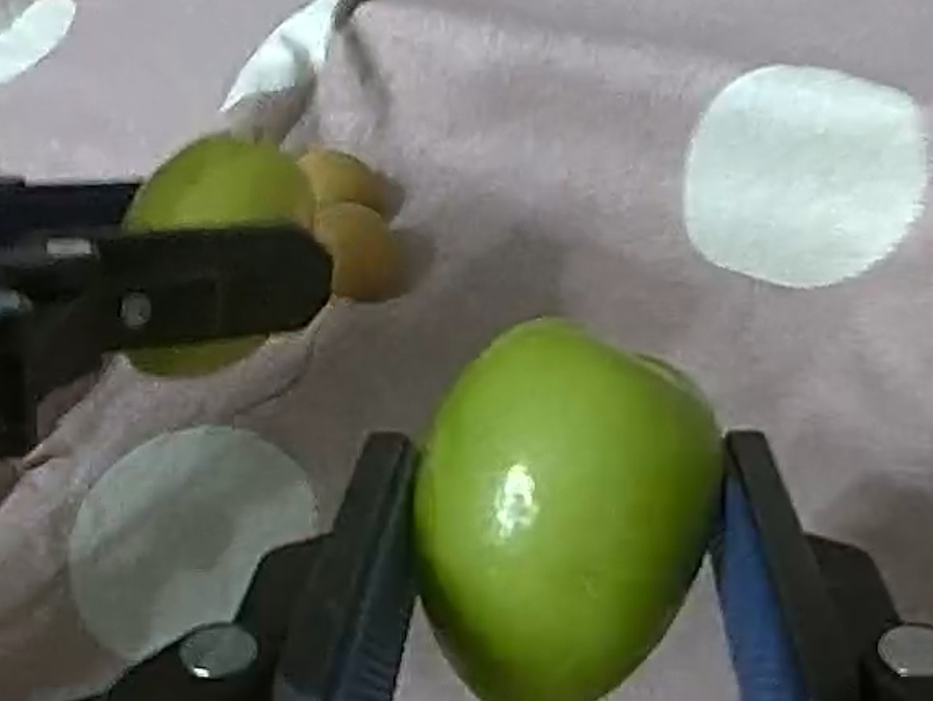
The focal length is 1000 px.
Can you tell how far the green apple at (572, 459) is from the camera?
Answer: 9.9 cm or so.
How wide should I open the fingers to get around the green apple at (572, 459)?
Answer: Something like 3.2 cm.
